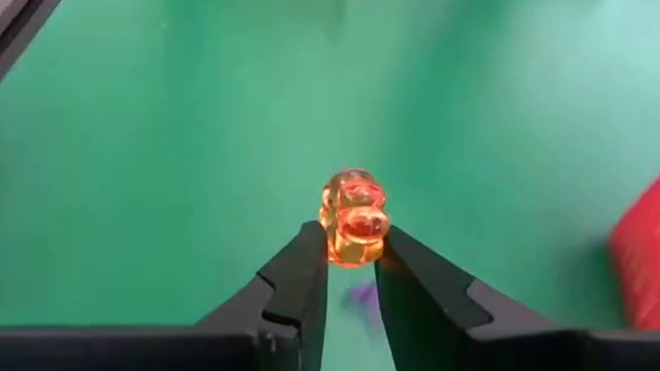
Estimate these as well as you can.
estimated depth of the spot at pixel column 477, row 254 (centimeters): 18.1
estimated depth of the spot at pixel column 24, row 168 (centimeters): 15.0
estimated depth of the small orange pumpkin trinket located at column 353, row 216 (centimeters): 9.8
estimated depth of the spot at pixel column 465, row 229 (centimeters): 18.8
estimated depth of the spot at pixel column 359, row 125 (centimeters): 20.8
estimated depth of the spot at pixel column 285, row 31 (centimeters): 23.7
